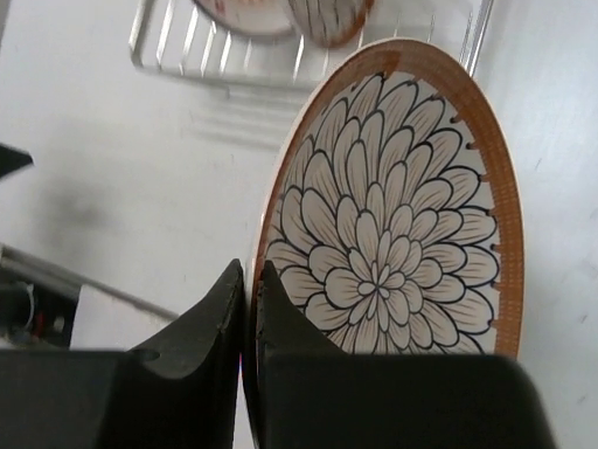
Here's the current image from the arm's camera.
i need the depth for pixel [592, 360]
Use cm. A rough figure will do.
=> 33cm.
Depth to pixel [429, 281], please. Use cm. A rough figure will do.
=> 25cm.
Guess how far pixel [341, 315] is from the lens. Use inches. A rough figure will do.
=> 8in.
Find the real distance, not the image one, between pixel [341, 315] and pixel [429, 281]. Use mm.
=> 63mm.
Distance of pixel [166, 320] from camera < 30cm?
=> No.
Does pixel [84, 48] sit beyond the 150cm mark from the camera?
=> No.
